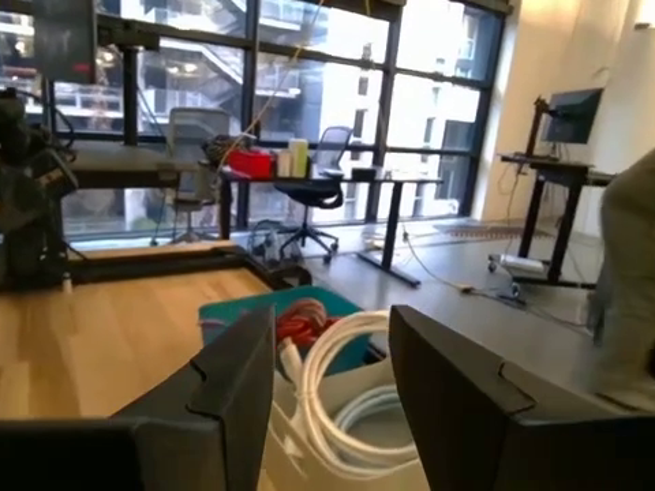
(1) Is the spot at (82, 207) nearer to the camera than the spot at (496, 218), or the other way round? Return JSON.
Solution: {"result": "spot at (82, 207)"}
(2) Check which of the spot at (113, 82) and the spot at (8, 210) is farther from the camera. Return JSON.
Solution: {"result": "spot at (113, 82)"}
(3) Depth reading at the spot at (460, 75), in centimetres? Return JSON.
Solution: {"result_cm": 519}
